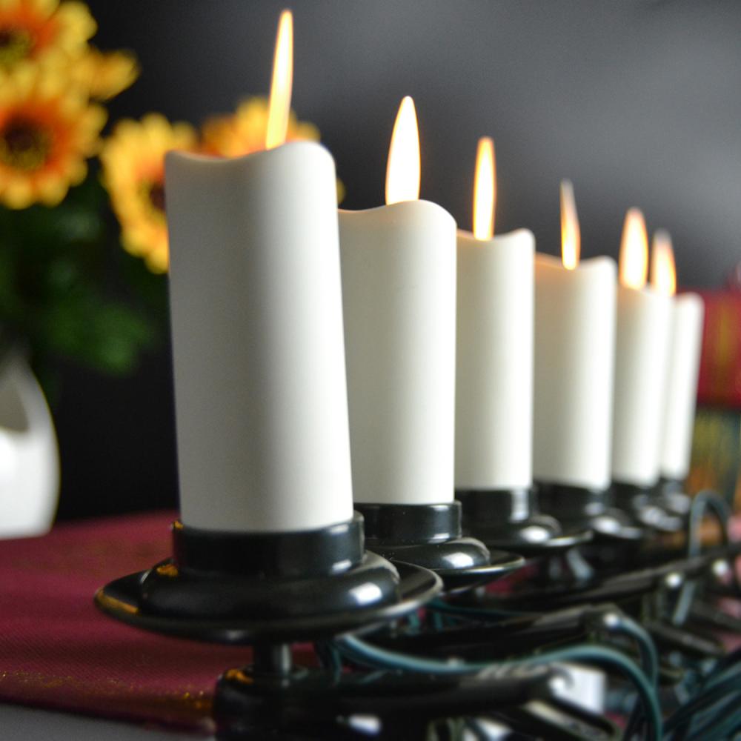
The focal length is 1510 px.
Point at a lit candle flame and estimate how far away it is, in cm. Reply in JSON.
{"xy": [280, 83], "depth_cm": 20.4}
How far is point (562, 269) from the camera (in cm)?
28.0
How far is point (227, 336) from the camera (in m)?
0.180
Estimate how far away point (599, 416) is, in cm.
28.2
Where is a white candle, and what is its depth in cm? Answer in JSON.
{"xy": [258, 339], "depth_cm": 17.9}
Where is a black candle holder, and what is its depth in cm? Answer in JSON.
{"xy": [267, 587], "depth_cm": 17.8}
